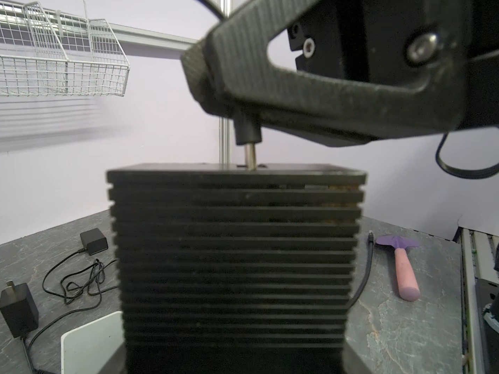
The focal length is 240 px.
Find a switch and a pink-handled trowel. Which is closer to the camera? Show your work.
Switch: pixel (233, 255), depth ≈ 6.3 cm
Pink-handled trowel: pixel (405, 266), depth ≈ 38.6 cm
Compare the depths: 6.3 < 38.6
Answer: switch
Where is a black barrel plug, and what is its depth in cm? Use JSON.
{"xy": [247, 132], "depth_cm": 6.8}
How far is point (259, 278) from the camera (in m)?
0.065
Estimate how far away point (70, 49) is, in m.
0.495
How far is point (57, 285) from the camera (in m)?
0.381
